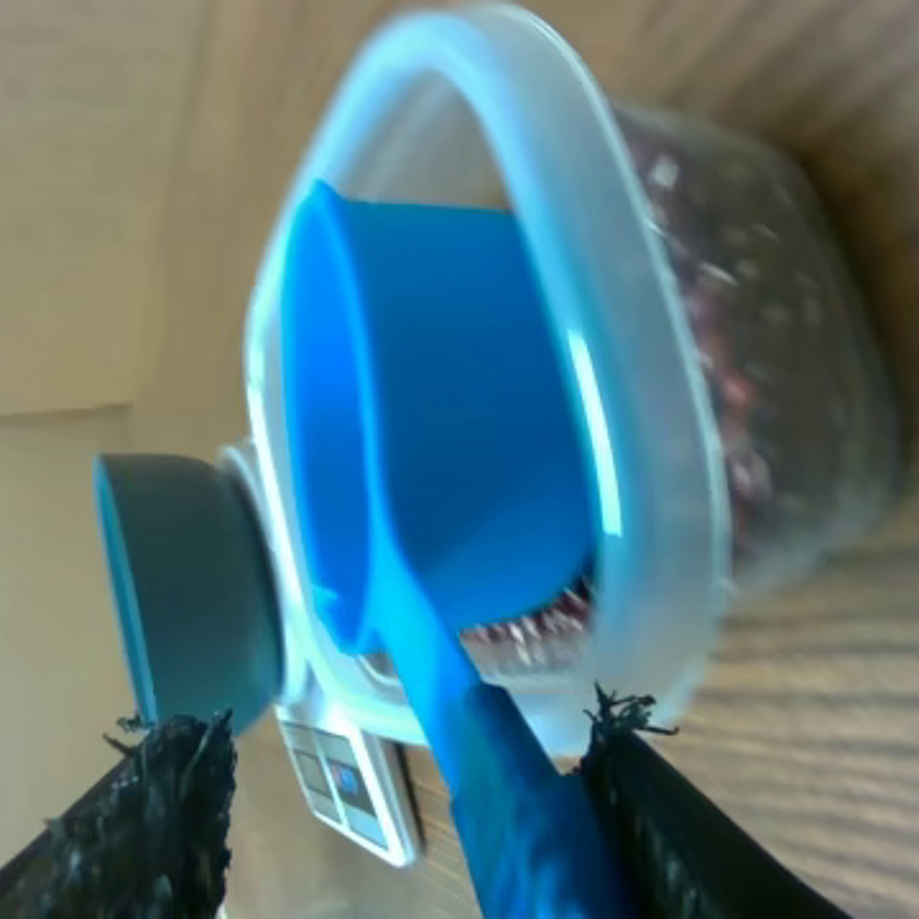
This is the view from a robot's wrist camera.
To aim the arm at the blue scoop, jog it 0.4 centimeters to the right and 1.9 centimeters up.
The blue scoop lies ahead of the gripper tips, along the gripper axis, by 4.3 centimeters.
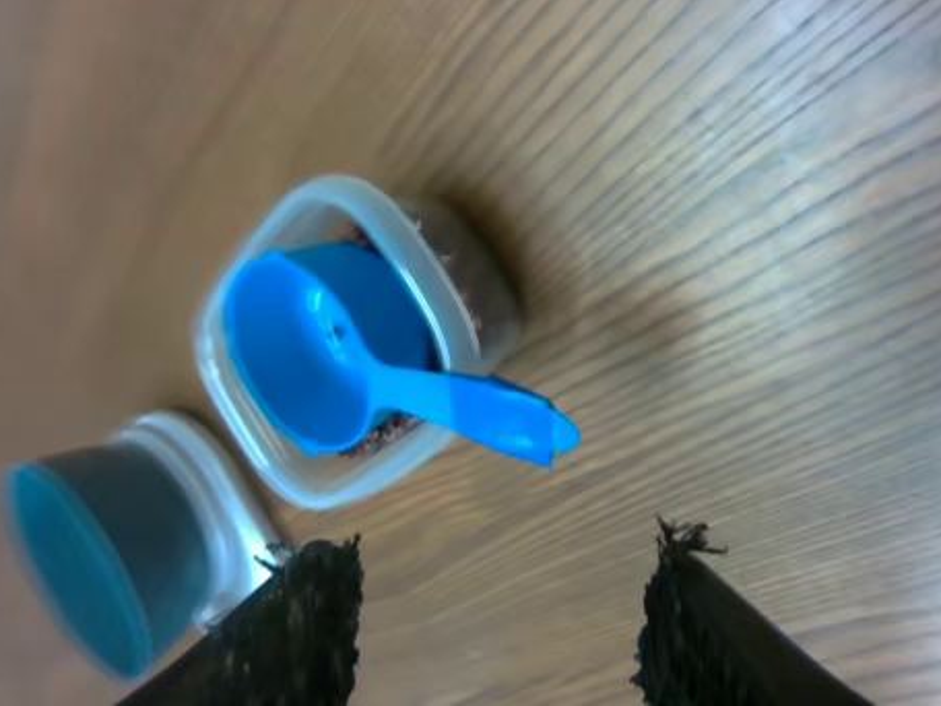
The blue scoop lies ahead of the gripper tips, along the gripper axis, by 20.1 centimeters.
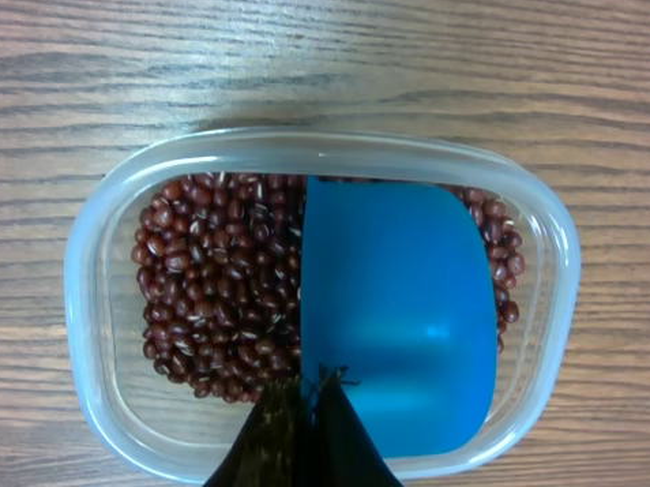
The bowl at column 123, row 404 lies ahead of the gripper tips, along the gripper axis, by 3.7 centimeters.
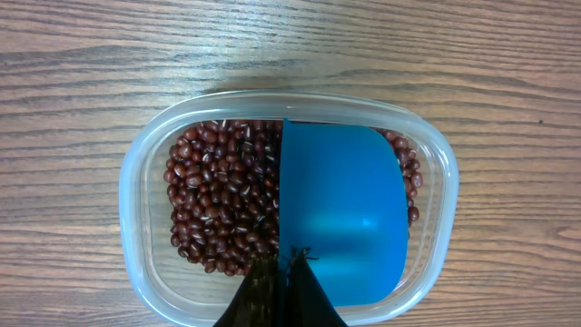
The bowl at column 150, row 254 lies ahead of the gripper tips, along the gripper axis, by 3.8 centimeters.
